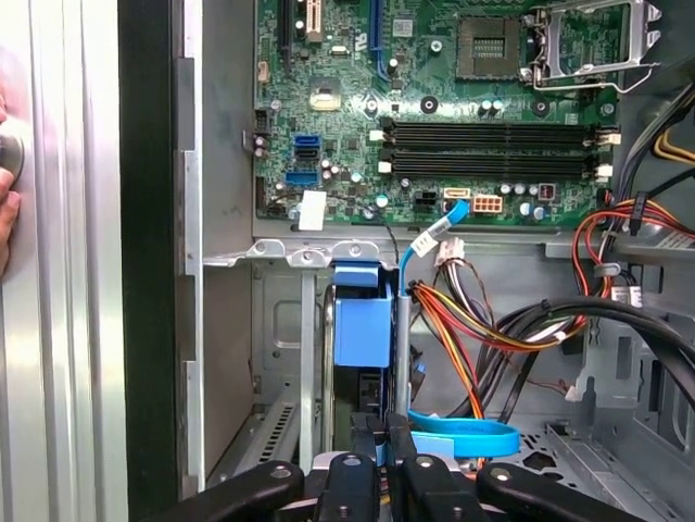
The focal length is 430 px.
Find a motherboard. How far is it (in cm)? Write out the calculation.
Location: (399, 108)
Edge pixels: (256, 110), (616, 114)
Size in pixels = √((616 - 256)² + (114 - 110)²) = 360 px
Physical size ≈ 24.5 cm
Distance from the camera = focal length · physical size / size in pixels = 430 · 24.5 / 360 = 29.3 cm
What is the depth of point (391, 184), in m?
0.300
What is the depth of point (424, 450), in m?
0.154
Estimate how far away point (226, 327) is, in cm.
26.1
